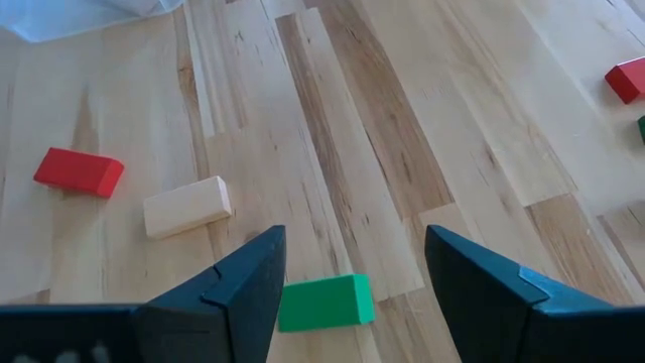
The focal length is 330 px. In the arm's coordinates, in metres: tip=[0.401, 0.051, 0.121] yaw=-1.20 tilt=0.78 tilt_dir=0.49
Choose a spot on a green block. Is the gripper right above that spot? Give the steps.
Green block: pixel (328, 303)
Spot straight below the gripper: (366, 281)
Offset right in the picture ≈ -0.025 m
Offset up in the picture ≈ -0.014 m
Picture right, in the arm's axes = (cos(yaw), sin(yaw)) = (cos(-1.20), sin(-1.20)) = (0.362, -0.932)
Picture up, in the arm's axes = (-sin(yaw), cos(yaw)) = (0.932, 0.362)
Move = offset right * picture right + offset up * picture up = -0.025 * (0.362, -0.932) + (-0.014) * (0.932, 0.362) = (-0.022, 0.018) m
Goal = tip + move = (0.401, 0.051) + (-0.022, 0.018) = (0.379, 0.069) m
Length of the move = sqrt((-0.022)^2 + 0.018^2) = 0.028 m
Lined up (within 0.02 m)? 0.028 >= 0.02, so no
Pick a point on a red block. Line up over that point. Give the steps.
Red block: pixel (73, 170)
Spot straight below the gripper: (366, 281)
Offset right in the picture ≈ -0.233 m
Offset up in the picture ≈ 0.086 m
Picture right, in the arm's axes = (cos(yaw), sin(yaw)) = (cos(-1.20), sin(-1.20)) = (0.362, -0.932)
Picture up, in the arm's axes = (-sin(yaw), cos(yaw)) = (0.932, 0.362)
Move = offset right * picture right + offset up * picture up = -0.233 * (0.362, -0.932) + 0.086 * (0.932, 0.362) = (-0.004, 0.248) m
Goal = tip + move = (0.401, 0.051) + (-0.004, 0.248) = (0.397, 0.299) m
Length of the move = sqrt((-0.004)^2 + 0.248^2) = 0.248 m
Lined up already (within 0.02 m)? 0.248 >= 0.02, so no
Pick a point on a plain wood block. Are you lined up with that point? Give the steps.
Plain wood block: pixel (191, 206)
Spot straight below the gripper: (366, 281)
Offset right in the picture ≈ -0.128 m
Offset up in the picture ≈ 0.054 m
Picture right, in the arm's axes = (cos(yaw), sin(yaw)) = (cos(-1.20), sin(-1.20)) = (0.362, -0.932)
Picture up, in the arm's axes = (-sin(yaw), cos(yaw)) = (0.932, 0.362)
Move = offset right * picture right + offset up * picture up = -0.128 * (0.362, -0.932) + 0.054 * (0.932, 0.362) = (0.004, 0.139) m
Goal = tip + move = (0.401, 0.051) + (0.004, 0.139) = (0.405, 0.190) m
Length of the move = sqrt(0.004^2 + 0.139^2) = 0.139 m
Lined up (within 0.02 m)? 0.139 >= 0.02, so no
